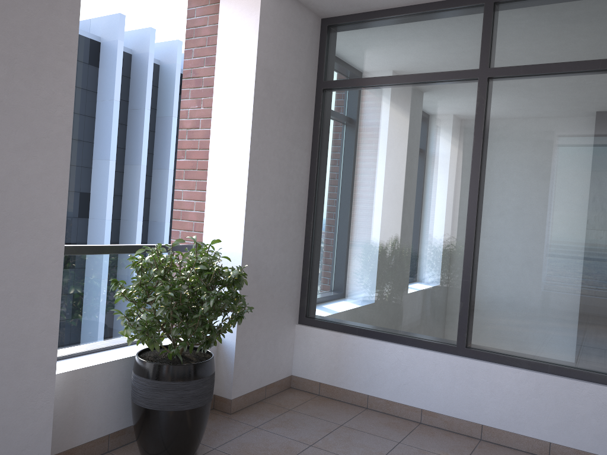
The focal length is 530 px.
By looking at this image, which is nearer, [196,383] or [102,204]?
[196,383]

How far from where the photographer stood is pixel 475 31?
3.52 m

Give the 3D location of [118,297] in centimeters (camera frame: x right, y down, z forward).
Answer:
(-92, 35, 263)

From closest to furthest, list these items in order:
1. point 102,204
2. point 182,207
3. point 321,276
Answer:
1. point 182,207
2. point 321,276
3. point 102,204

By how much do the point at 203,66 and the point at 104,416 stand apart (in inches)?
92.2

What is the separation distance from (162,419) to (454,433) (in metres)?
1.92

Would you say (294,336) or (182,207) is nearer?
(182,207)

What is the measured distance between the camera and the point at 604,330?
3.09 meters

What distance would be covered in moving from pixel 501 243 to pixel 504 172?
0.46 meters

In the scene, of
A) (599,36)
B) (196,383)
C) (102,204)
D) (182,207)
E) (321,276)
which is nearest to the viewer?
(196,383)

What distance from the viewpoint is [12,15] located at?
208 centimetres

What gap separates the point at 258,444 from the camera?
3066mm

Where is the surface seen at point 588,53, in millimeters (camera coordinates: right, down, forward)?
(1718, -1049, 3171)

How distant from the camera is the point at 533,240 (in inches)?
130

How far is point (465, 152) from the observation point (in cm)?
353

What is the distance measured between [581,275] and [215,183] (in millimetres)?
2392

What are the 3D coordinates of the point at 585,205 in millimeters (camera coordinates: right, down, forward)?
(1695, -130, 3162)

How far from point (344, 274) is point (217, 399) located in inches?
50.2

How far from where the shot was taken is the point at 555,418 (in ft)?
10.4

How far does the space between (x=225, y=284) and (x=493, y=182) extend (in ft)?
6.17

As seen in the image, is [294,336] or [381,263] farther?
[294,336]

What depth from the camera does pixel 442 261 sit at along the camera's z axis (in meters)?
3.60

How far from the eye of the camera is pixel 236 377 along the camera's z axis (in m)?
3.52
